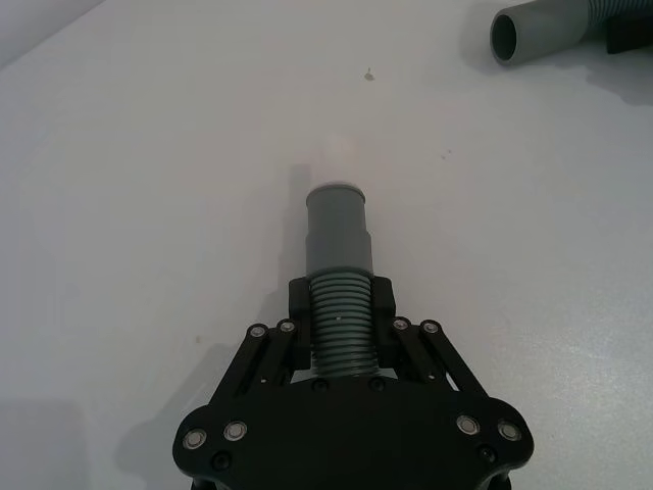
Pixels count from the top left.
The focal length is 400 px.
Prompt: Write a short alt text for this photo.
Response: A robotic gripper holds a ribbed hose with a smooth end above a pale surface, with another hose end at the top right.

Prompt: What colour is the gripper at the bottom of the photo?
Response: The gripper is black.

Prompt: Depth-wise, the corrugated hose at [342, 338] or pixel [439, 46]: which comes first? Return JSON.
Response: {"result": "corrugated hose at [342, 338]"}

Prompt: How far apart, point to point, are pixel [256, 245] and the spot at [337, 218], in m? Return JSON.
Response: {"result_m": 0.051}

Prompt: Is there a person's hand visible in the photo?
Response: No, there is no person's hand in view.

